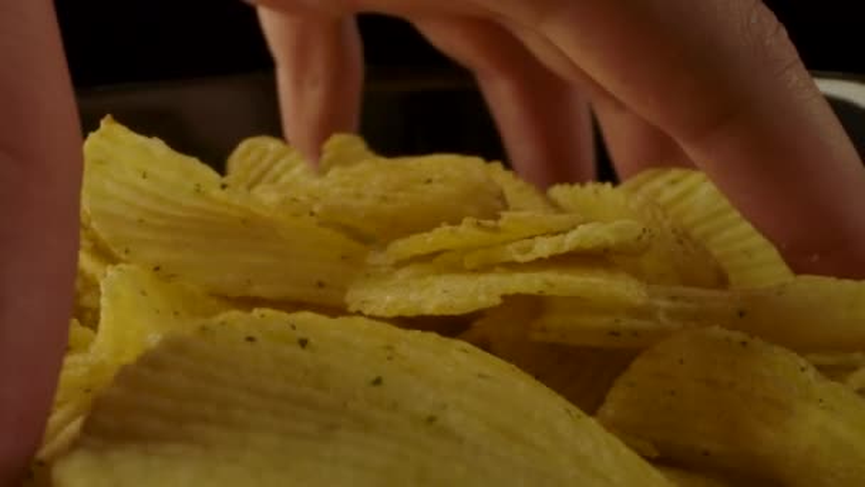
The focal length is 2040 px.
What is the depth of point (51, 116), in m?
0.285
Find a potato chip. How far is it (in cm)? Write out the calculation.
Position in the image: (485, 288)
Edges: (346, 296), (633, 279)
Size in the image = sqrt((633 - 346)^2 + (296 - 279)^2) = 288 px
True size ≈ 4.7 cm
Depth = focal length * true size / size in the image = 2040 * 4.7 / 288 = 33.3 cm
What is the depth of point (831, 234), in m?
0.368
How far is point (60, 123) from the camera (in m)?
0.286
